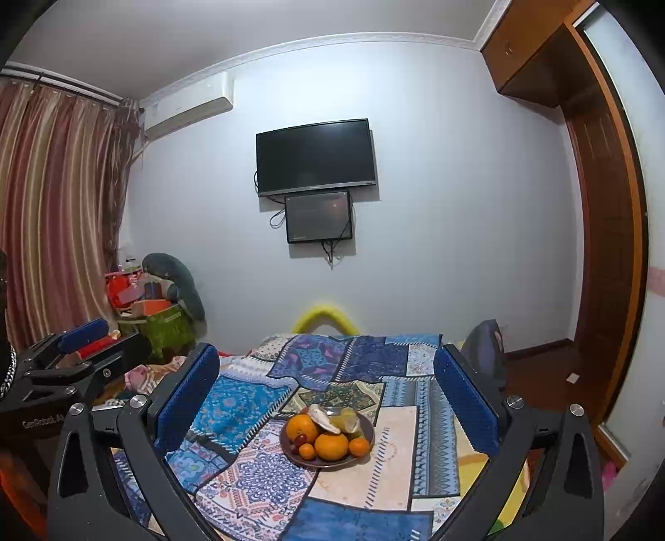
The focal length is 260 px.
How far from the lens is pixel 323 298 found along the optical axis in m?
1.637

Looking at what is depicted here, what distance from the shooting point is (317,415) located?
439 mm

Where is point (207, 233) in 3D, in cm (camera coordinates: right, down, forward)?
(-83.4, -30.3, 168.2)

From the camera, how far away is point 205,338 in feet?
5.921

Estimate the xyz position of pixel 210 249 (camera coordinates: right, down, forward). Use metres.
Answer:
(-0.807, -0.187, 1.695)

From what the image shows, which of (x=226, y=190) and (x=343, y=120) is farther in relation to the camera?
(x=226, y=190)

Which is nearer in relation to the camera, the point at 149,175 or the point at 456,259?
the point at 456,259

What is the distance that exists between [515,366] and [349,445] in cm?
177.2

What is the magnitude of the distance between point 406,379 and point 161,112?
2390mm

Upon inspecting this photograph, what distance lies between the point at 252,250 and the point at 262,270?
0.146 m

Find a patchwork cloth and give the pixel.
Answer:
(258, 470)

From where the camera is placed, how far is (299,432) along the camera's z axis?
1.407ft

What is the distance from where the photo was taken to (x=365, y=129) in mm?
1379

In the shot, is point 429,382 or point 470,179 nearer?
point 429,382

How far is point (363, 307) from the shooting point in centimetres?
161.0

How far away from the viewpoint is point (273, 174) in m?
1.496

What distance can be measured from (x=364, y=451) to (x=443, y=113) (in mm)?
1842

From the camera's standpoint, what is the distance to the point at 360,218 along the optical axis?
153.1 centimetres
